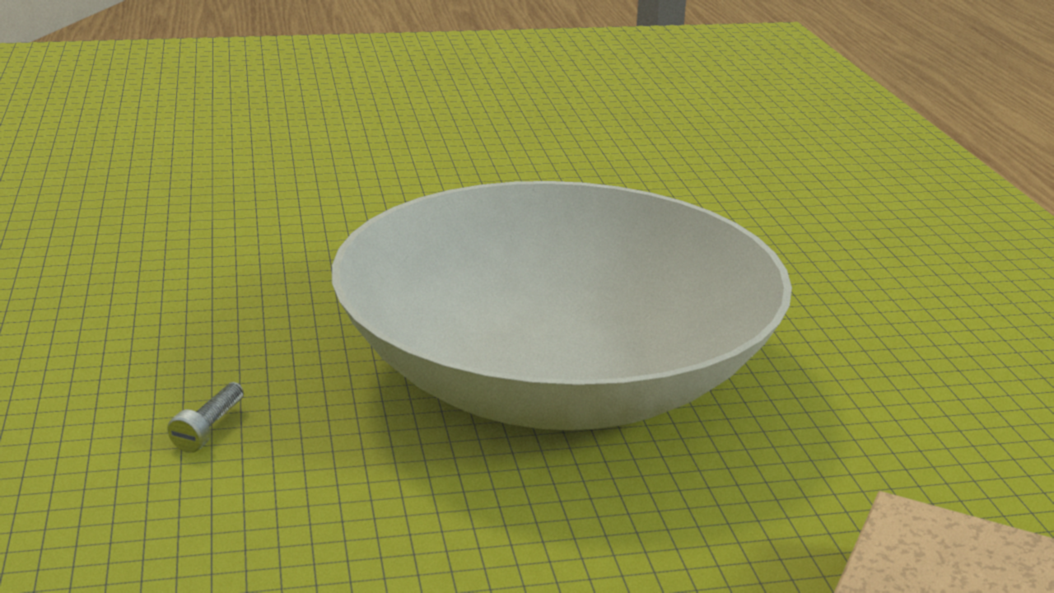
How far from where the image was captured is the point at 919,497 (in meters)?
0.506

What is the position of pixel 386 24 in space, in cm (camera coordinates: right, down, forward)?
(-41.3, -80.0, 407.8)

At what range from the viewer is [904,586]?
0.417 metres

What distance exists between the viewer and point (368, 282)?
0.574 metres

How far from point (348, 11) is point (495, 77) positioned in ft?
11.076

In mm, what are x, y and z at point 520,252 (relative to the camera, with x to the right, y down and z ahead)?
(-3, -20, 630)

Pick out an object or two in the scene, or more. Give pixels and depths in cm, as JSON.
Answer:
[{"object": "bowl", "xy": [560, 300], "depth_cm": 62.1}]

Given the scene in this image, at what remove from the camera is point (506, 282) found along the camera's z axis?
0.623 m

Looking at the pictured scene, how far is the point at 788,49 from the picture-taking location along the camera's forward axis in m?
1.004

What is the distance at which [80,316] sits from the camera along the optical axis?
0.609 m

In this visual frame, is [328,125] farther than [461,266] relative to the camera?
Yes

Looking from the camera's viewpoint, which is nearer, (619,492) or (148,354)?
(619,492)

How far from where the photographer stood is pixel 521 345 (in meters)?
0.589

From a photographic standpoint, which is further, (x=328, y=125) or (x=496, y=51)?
(x=496, y=51)

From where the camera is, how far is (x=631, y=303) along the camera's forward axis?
2.017 ft

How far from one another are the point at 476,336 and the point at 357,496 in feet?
0.393

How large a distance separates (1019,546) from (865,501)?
72 millimetres

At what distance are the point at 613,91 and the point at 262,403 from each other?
1.408 feet
